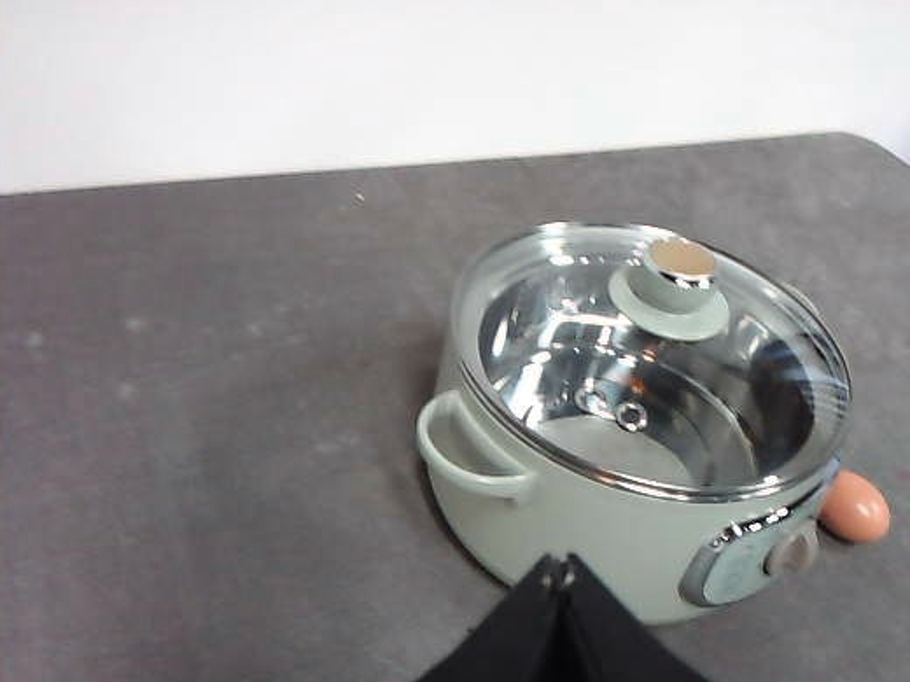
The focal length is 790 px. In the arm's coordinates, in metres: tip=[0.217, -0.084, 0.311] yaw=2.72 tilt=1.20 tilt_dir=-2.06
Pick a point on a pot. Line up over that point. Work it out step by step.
Pot: at (597, 527)
Where the gripper would land: below the picture
Offset right in the picture ≈ 0.052 m
Offset up in the picture ≈ 0.177 m
Picture right, in the arm's axes = (cos(yaw), sin(yaw)) = (cos(2.72), sin(2.72)) = (-0.912, 0.409)
Picture up, in the arm's axes = (-sin(yaw), cos(yaw)) = (-0.409, -0.912)
Move = offset right · picture right + offset up · picture up = 0.052 · (-0.912, 0.409) + 0.177 · (-0.409, -0.912) = (-0.120, -0.140) m
Target = tip + move = (0.217, -0.084) + (-0.120, -0.140) = (0.097, -0.224) m
Distance to move = √((-0.120)² + (-0.140)²) = 0.184 m
Lined up already (within 0.02 m)? 0.184 ≥ 0.02, so no
